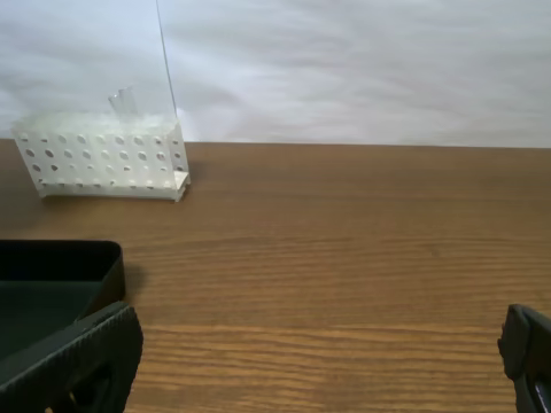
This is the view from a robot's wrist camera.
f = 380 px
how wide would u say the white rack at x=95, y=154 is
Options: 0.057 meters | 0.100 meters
0.100 meters
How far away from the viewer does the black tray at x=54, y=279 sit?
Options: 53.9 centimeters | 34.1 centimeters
34.1 centimeters
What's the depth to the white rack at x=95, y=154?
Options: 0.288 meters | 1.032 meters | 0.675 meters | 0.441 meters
0.441 meters
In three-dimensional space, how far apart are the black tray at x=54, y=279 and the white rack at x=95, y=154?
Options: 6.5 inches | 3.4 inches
6.5 inches
